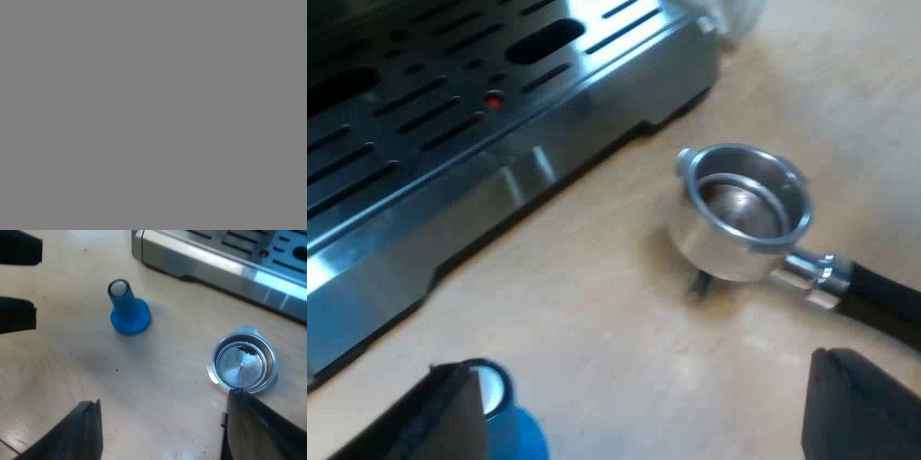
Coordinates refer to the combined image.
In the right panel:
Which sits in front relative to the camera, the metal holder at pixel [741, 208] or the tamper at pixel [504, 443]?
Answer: the tamper
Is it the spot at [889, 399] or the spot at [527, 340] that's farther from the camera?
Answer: the spot at [527, 340]
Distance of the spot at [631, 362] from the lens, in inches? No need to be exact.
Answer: 12 inches
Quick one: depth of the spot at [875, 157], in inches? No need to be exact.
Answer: 17 inches
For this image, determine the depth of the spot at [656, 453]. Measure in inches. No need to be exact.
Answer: 11 inches
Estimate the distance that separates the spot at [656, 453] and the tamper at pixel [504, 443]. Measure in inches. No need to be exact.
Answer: 3 inches
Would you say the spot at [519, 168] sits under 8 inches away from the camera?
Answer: nope
